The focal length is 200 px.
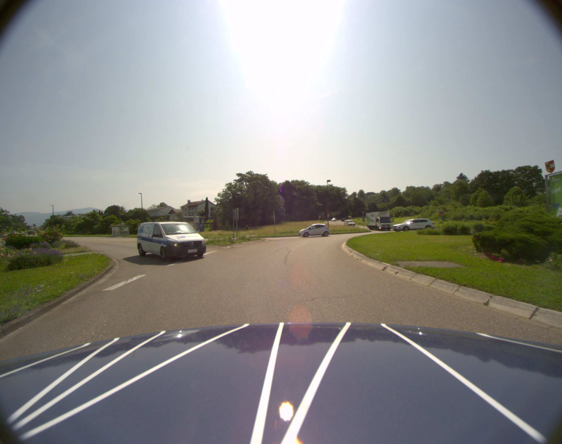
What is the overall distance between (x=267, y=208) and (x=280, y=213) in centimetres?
652

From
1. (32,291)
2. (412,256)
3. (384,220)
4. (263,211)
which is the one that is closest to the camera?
(32,291)

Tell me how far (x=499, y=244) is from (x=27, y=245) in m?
24.5

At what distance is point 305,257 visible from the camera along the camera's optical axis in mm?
9341

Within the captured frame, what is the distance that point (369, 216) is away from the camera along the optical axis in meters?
40.7

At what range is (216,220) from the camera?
57798 mm

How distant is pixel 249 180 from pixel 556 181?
71.6 metres

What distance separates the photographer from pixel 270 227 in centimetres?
5485

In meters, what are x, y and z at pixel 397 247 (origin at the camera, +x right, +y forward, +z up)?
(5.88, 10.05, -1.16)

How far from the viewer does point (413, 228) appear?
2441 cm

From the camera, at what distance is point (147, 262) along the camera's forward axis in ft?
31.5

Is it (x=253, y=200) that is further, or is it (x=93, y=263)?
(x=253, y=200)

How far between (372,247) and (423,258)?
3127mm

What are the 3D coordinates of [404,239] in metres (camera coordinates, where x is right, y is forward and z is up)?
(8.40, 13.49, -1.02)

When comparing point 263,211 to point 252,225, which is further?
point 263,211

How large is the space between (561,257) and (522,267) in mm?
770

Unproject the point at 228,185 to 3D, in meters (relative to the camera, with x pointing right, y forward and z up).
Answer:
(-19.06, 70.01, 13.63)

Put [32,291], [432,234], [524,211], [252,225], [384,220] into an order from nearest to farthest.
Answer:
[32,291] < [432,234] < [384,220] < [524,211] < [252,225]

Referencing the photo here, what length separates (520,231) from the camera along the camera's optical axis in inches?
240

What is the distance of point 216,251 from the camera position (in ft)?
42.7

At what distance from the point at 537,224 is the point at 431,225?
2076 cm

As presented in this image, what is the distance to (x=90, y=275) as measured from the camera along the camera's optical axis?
6.61 m
